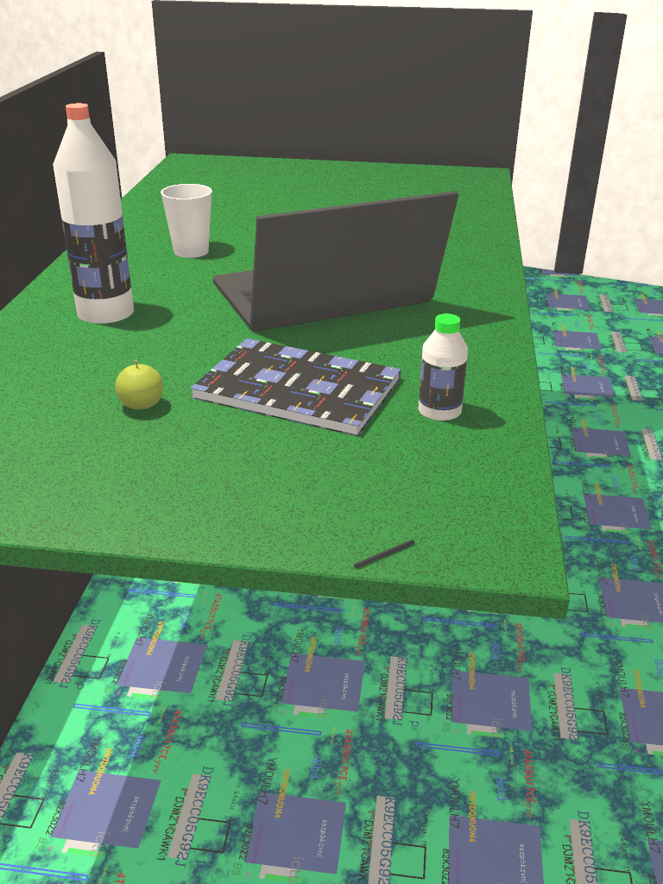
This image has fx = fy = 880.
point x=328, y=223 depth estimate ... 1.24 metres
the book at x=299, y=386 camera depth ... 1.16 metres
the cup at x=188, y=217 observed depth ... 1.54 metres
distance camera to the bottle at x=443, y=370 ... 1.09 metres
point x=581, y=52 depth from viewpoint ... 3.58 metres
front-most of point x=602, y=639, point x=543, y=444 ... Point x=543, y=444
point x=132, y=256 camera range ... 1.59 metres
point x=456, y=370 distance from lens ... 1.09 metres
